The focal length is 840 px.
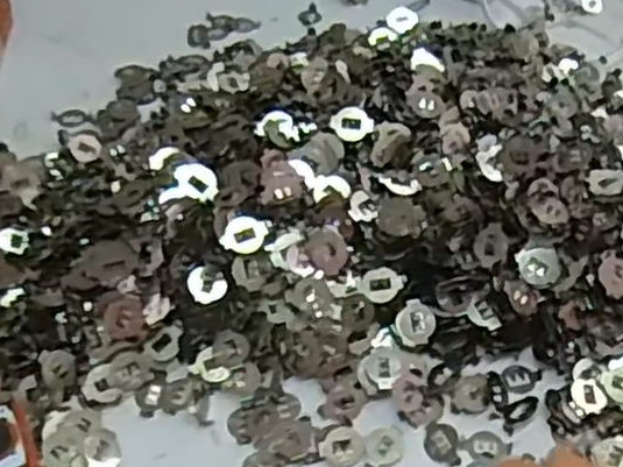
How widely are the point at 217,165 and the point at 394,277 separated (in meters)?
0.104

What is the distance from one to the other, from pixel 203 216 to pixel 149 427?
98mm

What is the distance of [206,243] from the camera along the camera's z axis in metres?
0.391

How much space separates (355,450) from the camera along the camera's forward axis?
36.0 centimetres

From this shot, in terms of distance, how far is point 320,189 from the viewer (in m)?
0.402

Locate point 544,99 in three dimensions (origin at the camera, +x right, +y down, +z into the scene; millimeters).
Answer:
(133, -76, 470)

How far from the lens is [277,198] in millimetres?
401

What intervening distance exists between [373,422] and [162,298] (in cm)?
11.4

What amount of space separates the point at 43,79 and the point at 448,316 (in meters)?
0.320

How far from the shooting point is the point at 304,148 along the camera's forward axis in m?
0.414

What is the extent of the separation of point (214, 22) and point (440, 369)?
320 mm

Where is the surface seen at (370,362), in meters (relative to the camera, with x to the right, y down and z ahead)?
(0.028, 0.060, 0.384)

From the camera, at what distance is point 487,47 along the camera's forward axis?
0.525 meters

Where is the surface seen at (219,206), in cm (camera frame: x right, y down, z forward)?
(-4.2, -1.2, 40.1)

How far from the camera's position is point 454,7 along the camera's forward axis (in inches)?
23.78

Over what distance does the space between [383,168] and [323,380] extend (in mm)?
106

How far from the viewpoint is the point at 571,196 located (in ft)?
1.286

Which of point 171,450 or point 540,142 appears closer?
point 171,450

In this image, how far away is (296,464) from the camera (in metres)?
0.360
